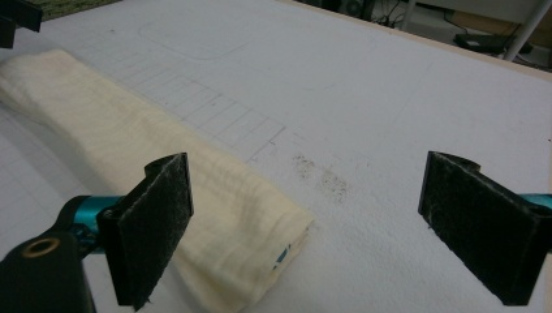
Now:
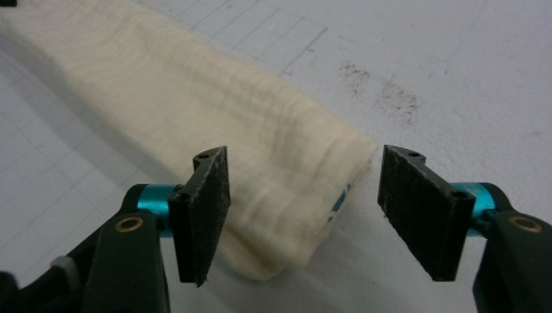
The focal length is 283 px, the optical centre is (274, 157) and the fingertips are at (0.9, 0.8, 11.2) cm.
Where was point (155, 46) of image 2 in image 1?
[156, 136]
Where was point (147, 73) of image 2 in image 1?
[147, 155]
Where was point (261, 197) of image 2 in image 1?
[229, 252]
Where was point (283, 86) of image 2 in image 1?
[249, 172]
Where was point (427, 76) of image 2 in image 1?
[355, 167]
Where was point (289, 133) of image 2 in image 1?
[252, 208]
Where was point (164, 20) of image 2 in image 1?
[163, 115]
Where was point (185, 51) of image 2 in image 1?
[179, 141]
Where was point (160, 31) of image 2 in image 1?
[161, 126]
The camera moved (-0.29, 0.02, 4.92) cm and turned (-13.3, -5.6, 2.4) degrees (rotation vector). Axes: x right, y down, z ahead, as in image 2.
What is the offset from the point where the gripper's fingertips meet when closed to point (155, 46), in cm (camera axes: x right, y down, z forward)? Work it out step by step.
In image 1: (156, 136)
Lens distortion: small
With the camera's turn undone = (156, 136) rotated by (13.3, 5.6, -2.4) degrees = (181, 74)
Parallax in y = 74 − 46 = 28 px
Pixels from centre = 74 − 157 = -83 px
Depth = (focal length × move down − pixels from centre × move ahead) ÷ parallax = (283 × 0.02 − (-83) × 4.92) ÷ 28 = (5.66 − (-408.36)) ÷ 28 = 414.02 ÷ 28 = 14.8 cm
Right of the camera = (x − centre x) × depth ÷ focal length = (155 − 274) × 14.8 ÷ 283 = -6.2 cm
Down from the camera = (y − centre y) × depth ÷ focal length = (46 − 157) × 14.8 ÷ 283 = -5.8 cm
From the fingertips = (right, down, depth) − fingertips = (-6.2, -5.8, 14.8) − (0.9, 0.8, 11.2) = (-7.1, -6.6, 3.6) cm
If I closed now, would that point be between the fingertips? no
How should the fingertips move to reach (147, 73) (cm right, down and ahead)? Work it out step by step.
In image 1: (147, 155)
Lens distortion: small
With the camera's turn undone = (147, 155) rotated by (13.3, 5.6, -2.4) degrees = (175, 94)
Parallax in x = 175 − 147 = 28 px
Pixels from centre = 175 − 274 = -99 px
Depth = (focal length × move right − pixels from centre × move ahead) ÷ parallax = (283 × (-0.29) − (-99) × 4.92) ÷ 28 = (-82.07 − (-487.08)) ÷ 28 = 405.01 ÷ 28 = 14.5 cm
Right of the camera = (x − centre x) × depth ÷ focal length = (147 − 274) × 14.5 ÷ 283 = -6.5 cm
Down from the camera = (y − centre y) × depth ÷ focal length = (73 − 157) × 14.5 ÷ 283 = -4.3 cm
From the fingertips = (right, down, depth) − fingertips = (-6.5, -4.3, 14.5) − (0.9, 0.8, 11.2) = (-7.4, -5.1, 3.3) cm
If I closed now, would that point be between the fingertips? no
